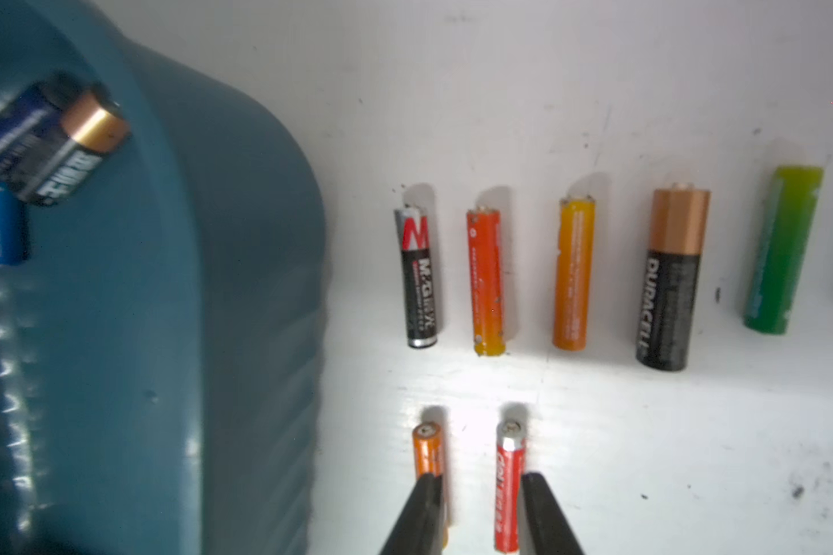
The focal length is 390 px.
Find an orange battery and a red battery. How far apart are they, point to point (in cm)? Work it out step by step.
Orange battery: pixel (429, 451), depth ≈ 13.0 cm
Red battery: pixel (506, 487), depth ≈ 12.8 cm
Difference in the image plane ≈ 2.8 cm
Depth difference = 13.0 - 12.8 = 0.2 cm
Distance = sqrt(difference in the image plane^2 + depth difference^2) = sqrt(2.8^2 + 0.2^2) = 2.8 cm
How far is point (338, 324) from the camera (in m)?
0.136
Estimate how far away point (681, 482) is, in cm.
12.8
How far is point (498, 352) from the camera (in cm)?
12.1
